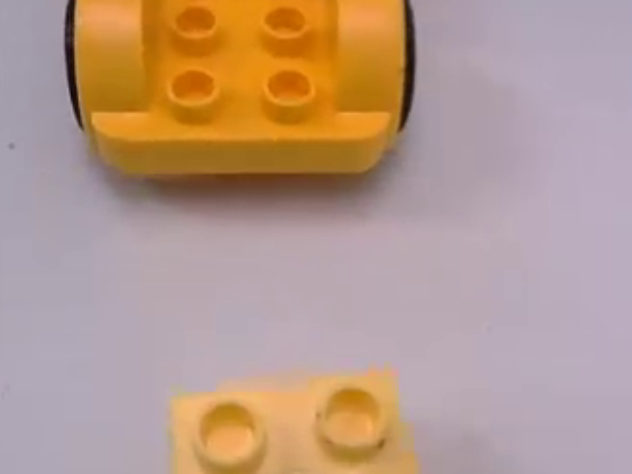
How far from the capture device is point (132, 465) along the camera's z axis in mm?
114

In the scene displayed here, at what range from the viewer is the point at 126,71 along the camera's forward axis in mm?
124

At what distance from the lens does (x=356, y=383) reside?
100 mm

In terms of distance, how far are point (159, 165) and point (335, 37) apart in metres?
0.037

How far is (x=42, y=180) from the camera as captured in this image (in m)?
0.143

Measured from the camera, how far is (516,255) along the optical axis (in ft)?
0.464

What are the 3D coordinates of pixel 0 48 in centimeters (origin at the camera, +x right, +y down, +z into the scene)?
(-6.9, -4.1, 16.1)

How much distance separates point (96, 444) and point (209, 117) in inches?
2.22

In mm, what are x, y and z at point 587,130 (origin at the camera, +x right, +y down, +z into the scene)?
(56, -22, 160)

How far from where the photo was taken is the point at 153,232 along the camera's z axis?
138 millimetres

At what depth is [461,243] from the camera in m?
0.142

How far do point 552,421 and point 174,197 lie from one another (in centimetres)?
7.9

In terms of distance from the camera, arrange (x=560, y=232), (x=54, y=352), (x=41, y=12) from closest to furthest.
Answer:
(x=54, y=352) < (x=560, y=232) < (x=41, y=12)

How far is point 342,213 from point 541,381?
47mm

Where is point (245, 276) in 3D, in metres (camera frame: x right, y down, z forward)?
(-0.013, 0.007, 0.135)

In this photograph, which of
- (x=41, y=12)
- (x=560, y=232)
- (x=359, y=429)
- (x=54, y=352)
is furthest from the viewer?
(x=41, y=12)

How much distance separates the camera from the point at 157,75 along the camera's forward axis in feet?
0.425

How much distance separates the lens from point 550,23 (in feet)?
0.582

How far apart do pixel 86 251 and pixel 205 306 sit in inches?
0.97

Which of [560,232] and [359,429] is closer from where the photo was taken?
[359,429]

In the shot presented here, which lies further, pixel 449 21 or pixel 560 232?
pixel 449 21

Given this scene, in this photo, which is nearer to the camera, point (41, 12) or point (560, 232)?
point (560, 232)
